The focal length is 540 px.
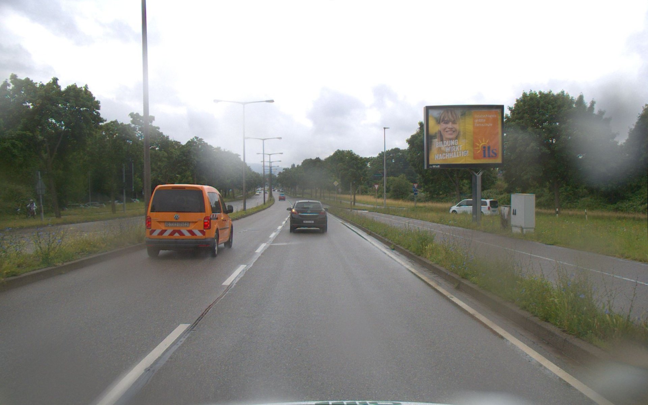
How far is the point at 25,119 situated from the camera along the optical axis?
37.9m

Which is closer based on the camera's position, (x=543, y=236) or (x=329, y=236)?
(x=543, y=236)

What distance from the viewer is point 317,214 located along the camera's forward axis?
2372cm

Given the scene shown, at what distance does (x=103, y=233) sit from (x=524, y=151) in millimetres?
45374

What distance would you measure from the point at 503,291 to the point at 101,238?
1109 centimetres

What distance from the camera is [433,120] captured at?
25.7 metres

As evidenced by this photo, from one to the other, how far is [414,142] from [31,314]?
56.7 metres

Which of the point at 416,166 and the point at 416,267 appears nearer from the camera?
the point at 416,267

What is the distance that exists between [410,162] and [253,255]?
54.0 metres

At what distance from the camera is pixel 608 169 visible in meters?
53.6

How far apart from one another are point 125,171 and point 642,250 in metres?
52.5

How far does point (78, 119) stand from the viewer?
132ft

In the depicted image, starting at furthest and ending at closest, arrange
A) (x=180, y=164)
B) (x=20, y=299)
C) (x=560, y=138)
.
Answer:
1. (x=180, y=164)
2. (x=560, y=138)
3. (x=20, y=299)

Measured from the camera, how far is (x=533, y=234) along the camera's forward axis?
683 inches

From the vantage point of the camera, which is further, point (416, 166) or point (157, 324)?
point (416, 166)

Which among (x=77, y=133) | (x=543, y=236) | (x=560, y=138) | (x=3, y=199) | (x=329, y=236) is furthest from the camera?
(x=560, y=138)

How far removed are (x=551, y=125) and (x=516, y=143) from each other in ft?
11.6

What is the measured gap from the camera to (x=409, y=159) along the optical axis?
66840mm

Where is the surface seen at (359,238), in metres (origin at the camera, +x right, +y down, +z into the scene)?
(1.14, 1.40, 20.53)

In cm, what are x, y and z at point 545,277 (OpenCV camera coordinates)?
(288, 100, 728)

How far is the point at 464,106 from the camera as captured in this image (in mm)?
25701

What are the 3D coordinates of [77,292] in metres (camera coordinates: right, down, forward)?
(-3.99, 1.41, 8.61)

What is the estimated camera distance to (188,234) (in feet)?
41.2
